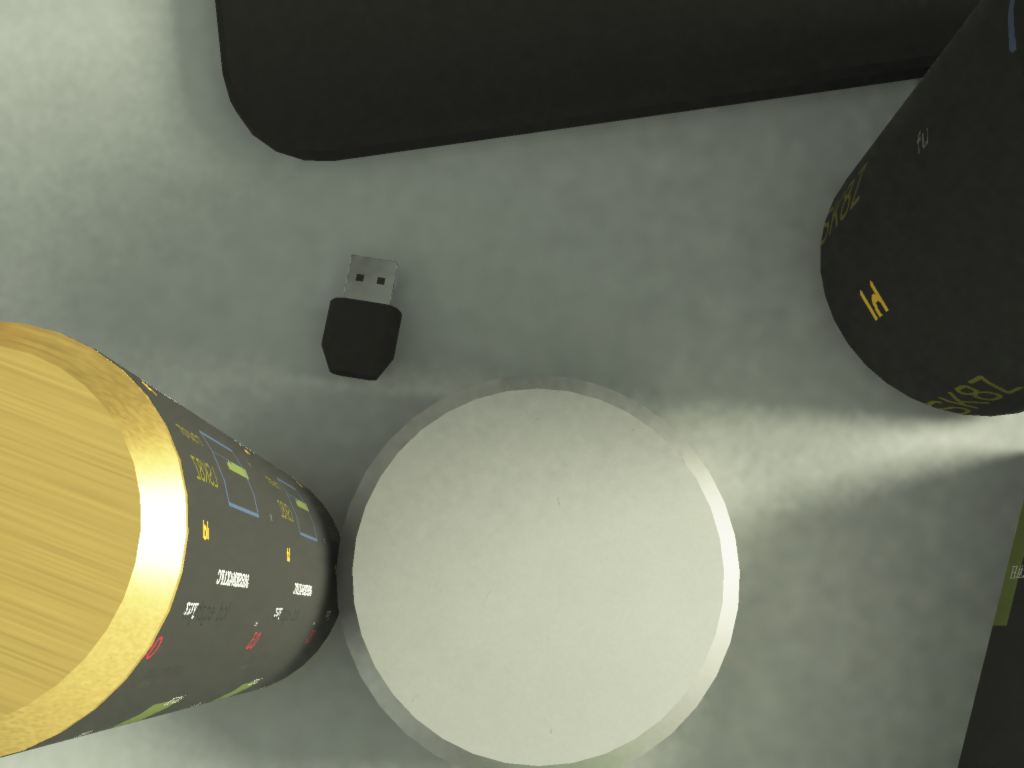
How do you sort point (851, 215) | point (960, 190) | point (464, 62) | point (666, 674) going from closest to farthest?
point (960, 190) → point (666, 674) → point (851, 215) → point (464, 62)

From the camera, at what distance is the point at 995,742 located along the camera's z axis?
23.1 cm

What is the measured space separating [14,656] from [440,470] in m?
0.11

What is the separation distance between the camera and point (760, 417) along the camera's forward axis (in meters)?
0.26

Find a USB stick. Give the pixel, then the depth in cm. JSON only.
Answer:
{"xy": [363, 320], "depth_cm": 25.8}

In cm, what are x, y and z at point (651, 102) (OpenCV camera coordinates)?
(3.6, -7.2, 27.2)

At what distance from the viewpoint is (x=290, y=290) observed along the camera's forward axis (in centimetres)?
27.0

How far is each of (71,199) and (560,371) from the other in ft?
0.44

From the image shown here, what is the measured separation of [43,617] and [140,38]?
0.21 metres

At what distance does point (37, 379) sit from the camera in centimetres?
12.8

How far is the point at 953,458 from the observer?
10.26 inches

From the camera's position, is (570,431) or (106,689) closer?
(106,689)

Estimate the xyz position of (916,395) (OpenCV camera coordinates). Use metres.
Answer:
(0.097, 0.003, 0.255)

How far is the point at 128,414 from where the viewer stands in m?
0.13

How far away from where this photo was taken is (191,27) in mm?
286

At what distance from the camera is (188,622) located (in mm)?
136

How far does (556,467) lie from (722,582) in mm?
42

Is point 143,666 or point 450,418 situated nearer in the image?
point 143,666
